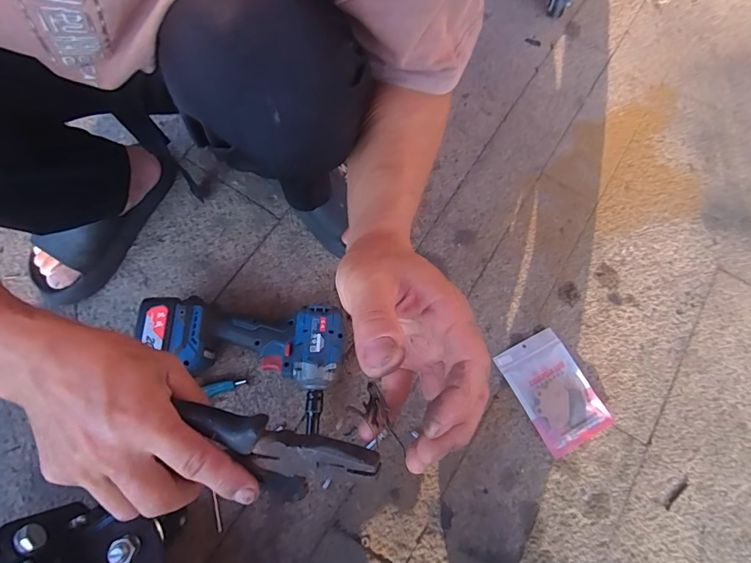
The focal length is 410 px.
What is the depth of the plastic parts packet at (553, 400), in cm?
55.5
